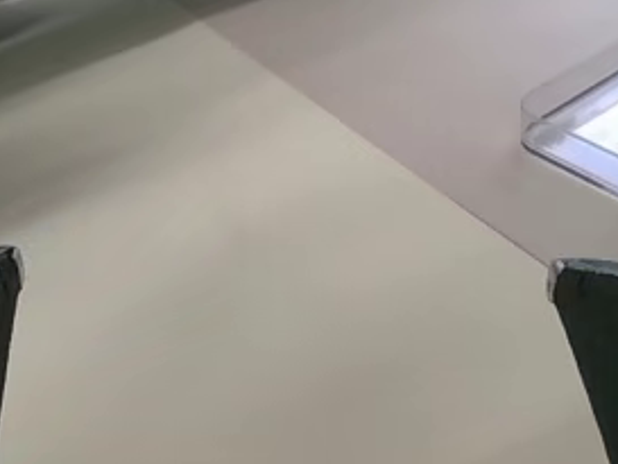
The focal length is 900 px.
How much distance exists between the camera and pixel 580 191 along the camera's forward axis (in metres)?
0.364

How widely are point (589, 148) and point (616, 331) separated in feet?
1.003

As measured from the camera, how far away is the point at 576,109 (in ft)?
1.337

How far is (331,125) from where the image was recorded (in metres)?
0.411

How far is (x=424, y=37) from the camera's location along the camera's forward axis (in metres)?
0.471

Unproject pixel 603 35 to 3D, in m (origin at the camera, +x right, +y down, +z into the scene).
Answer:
(0.146, -0.099, 0.463)

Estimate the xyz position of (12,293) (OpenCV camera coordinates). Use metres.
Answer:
(-0.034, 0.007, 0.100)

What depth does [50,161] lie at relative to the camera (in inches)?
15.61

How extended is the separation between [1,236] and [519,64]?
25.8 centimetres

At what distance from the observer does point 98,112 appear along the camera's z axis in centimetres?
42.9

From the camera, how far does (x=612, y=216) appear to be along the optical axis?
0.352 m

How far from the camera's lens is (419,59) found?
1.491ft

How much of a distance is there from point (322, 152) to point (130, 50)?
0.472ft

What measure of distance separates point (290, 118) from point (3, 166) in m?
0.134

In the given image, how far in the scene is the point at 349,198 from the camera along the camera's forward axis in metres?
0.368

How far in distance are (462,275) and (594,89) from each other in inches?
5.61

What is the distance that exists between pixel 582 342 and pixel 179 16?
1.425 feet

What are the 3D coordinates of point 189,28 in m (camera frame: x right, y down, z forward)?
(-0.067, -0.114, 0.493)
